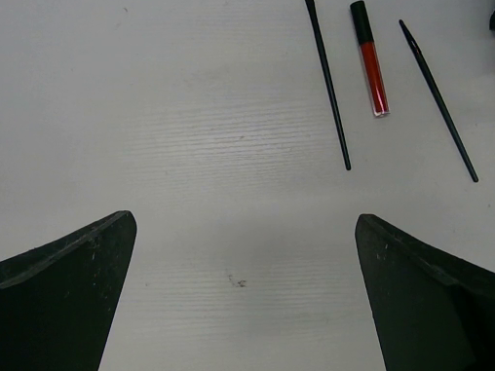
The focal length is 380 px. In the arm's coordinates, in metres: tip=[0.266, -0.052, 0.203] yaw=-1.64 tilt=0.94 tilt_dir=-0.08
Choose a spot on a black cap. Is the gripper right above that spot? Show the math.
Black cap: at (359, 12)
Spot straight below the gripper: (248, 208)
Offset right in the image ≈ 0.095 m
Offset up in the image ≈ 0.172 m
Image right, in the arm's axes = (cos(yaw), sin(yaw)) = (cos(-1.64), sin(-1.64)) = (-0.069, -0.998)
Image up, in the arm's axes = (-sin(yaw), cos(yaw)) = (0.998, -0.069)
Move = offset right · image right + offset up · image up = 0.095 · (-0.069, -0.998) + 0.172 · (0.998, -0.069) = (0.165, -0.107) m
New position = tip + move = (0.266, -0.052) + (0.165, -0.107) = (0.431, -0.159) m
Length of the move = √(0.165² + (-0.107)²) = 0.197 m
Lined up (within 0.02 m)? 0.197 ≥ 0.02, so no
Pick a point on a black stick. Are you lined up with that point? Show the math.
Black stick: at (415, 49)
Spot straight below the gripper: (248, 208)
Offset right in the image ≈ 0.148 m
Offset up in the image ≈ 0.144 m
Image right, in the arm's axes = (cos(yaw), sin(yaw)) = (cos(-1.64), sin(-1.64)) = (-0.069, -0.998)
Image up, in the arm's axes = (-sin(yaw), cos(yaw)) = (0.998, -0.069)
Move = offset right · image right + offset up · image up = 0.148 · (-0.069, -0.998) + 0.144 · (0.998, -0.069) = (0.133, -0.158) m
New position = tip + move = (0.266, -0.052) + (0.133, -0.158) = (0.399, -0.210) m
Length of the move = √(0.133² + (-0.158)²) = 0.207 m
Lined up (within 0.02 m)? 0.207 ≥ 0.02, so no
